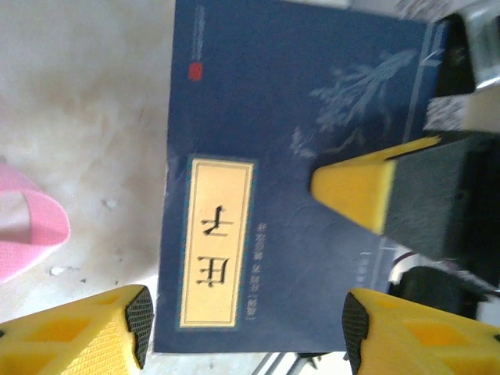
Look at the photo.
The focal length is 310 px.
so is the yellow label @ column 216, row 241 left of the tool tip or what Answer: Yes.
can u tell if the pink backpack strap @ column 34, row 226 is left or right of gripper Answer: left
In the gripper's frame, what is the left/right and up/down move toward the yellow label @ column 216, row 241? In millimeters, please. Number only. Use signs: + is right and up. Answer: -19, -22
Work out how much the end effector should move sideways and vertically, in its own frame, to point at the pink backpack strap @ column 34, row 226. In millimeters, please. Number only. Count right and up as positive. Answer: -124, -24
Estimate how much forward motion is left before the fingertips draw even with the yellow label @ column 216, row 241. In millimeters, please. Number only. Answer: 61
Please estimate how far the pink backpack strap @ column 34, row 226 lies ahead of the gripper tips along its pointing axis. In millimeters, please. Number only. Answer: 75
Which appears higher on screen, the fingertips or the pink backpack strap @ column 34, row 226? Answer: The pink backpack strap @ column 34, row 226.
